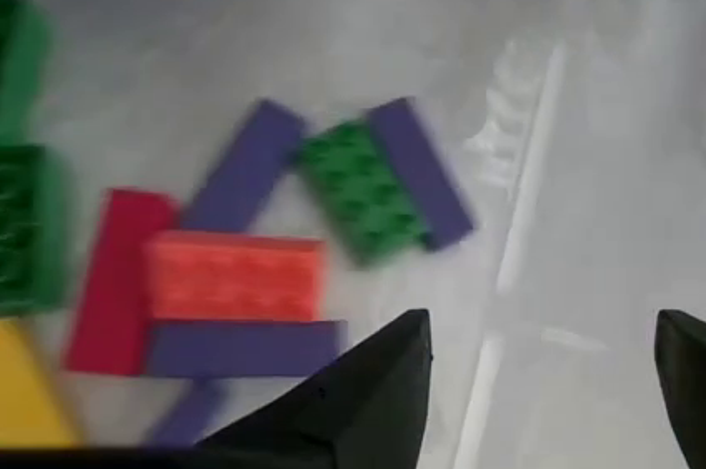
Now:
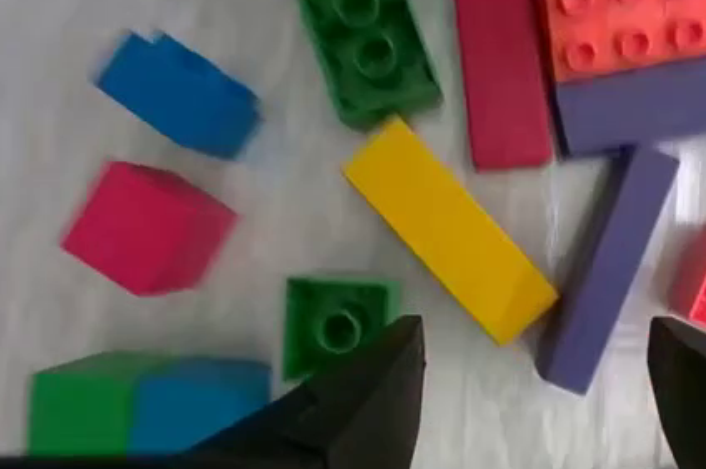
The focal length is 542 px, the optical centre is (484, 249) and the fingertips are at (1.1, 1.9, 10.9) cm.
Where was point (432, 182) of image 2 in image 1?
[12, 378]
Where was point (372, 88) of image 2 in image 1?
out of view
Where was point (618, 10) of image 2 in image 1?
[205, 281]
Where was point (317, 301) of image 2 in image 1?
out of view
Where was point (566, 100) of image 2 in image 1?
[161, 333]
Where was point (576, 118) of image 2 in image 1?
[163, 349]
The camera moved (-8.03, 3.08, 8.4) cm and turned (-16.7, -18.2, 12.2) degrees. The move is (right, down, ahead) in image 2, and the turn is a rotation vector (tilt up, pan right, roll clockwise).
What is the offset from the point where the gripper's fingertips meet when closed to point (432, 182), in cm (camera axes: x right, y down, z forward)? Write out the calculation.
Match in image 1: (12, 378)
Lens distortion: small
Corrected for the turn = (12, 378) rotated by (16.7, 18.2, -12.2) degrees = (280, 270)
Parallax in x = 280 - 432 = -152 px
Pixels from centre = 280 - 484 = -204 px
Depth = (focal length × move right - pixels from centre × move ahead) / parallax = (542 × (-8.03) - (-204) × 8.4) / (-152) = (-4352.26 - (-1713.6)) / (-152) = -2638.66 / (-152) = 17.4 cm
Right of the camera = (x - centre x) × depth / focal length = (432 - 484) × 17.4 / 542 = -1.7 cm
Down from the camera = (y - centre y) × depth / focal length = (182 - 249) × 17.4 / 542 = -2.2 cm
From the fingertips = (right, down, depth) - fingertips = (-1.7, -2.2, 17.4) - (1.1, 1.9, 10.9) = (-2.8, -4.1, 6.5) cm
Between the fingers? no
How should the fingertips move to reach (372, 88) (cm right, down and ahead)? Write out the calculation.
Match in image 1: out of view, so can't triangulate
Estimated depth ≈ 16.4 cm
Right of the camera = (x - centre x) × depth / focal length = (372 - 484) × 16.4 / 542 = -3.4 cm
Down from the camera = (y - centre y) × depth / focal length = (88 - 249) × 16.4 / 542 = -4.9 cm
From the fingertips = (right, down, depth) - fingertips = (-3.4, -4.9, 16.4) - (1.1, 1.9, 10.9) = (-4.5, -6.8, 5.5) cm
Between the fingers? no
